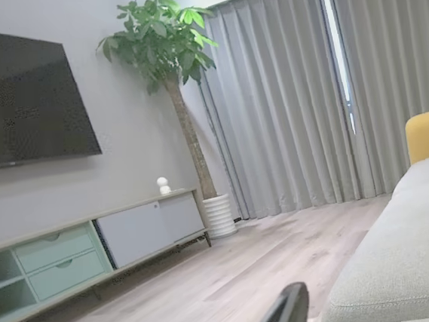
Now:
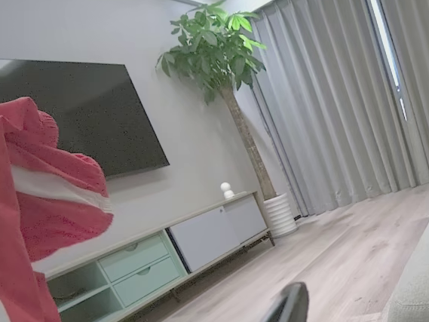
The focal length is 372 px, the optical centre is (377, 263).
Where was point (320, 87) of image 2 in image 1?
[271, 91]
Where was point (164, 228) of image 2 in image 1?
[91, 220]
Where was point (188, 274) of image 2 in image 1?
[114, 270]
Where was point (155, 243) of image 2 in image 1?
[80, 235]
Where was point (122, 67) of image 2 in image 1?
[58, 46]
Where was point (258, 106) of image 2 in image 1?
[204, 103]
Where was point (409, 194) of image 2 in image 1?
[353, 206]
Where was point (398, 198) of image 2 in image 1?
[342, 209]
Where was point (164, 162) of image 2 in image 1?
[96, 150]
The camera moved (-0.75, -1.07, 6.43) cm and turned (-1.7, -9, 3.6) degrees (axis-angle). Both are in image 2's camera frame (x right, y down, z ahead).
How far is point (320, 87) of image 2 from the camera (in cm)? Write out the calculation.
Same point in image 1: (271, 91)
Lens distortion: small
With the camera's turn undone = (271, 91) rotated by (1.7, 9, -3.6) degrees = (320, 89)
Shift in y = 89 − 87 = 2 px, too small to triangulate
Depth ≈ 353.9 cm
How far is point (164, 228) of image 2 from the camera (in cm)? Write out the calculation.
Same point in image 1: (91, 220)
Lens distortion: too large to triangulate
Depth ≈ 219.7 cm
